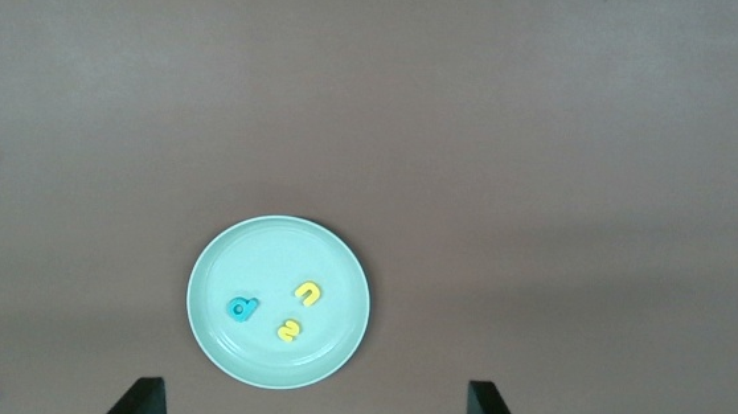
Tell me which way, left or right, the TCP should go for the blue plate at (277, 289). Left, that's it.
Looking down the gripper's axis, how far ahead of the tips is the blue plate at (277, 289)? About 405 mm.
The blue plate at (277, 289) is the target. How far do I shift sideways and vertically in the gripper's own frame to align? It's 73 mm left and 81 mm down in the gripper's frame.
